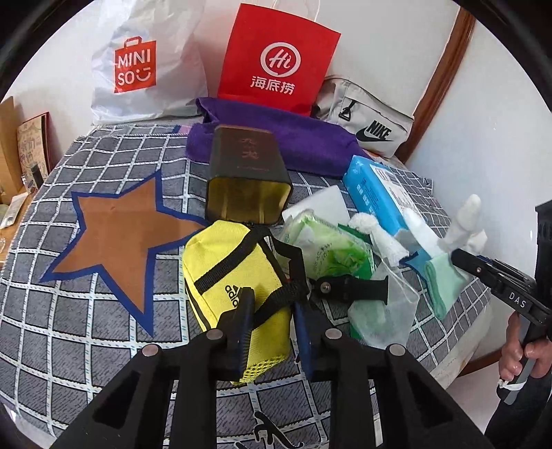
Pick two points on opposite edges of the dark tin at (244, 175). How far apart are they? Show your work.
Real size: about 7.5 cm
Edges: (208, 172), (290, 179)
Apparent size = sqrt((290 - 208)^2 + (179 - 172)^2) = 82 px
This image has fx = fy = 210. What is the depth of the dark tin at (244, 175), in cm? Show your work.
Depth = focal length * real size / apparent size = 210 * 7.5 / 82 = 19.2 cm
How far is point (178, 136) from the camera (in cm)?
30.2
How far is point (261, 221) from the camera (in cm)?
22.7
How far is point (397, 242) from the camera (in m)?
0.22
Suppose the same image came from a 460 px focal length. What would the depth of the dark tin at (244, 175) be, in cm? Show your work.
Depth = focal length * real size / apparent size = 460 * 7.5 / 82 = 42.1 cm
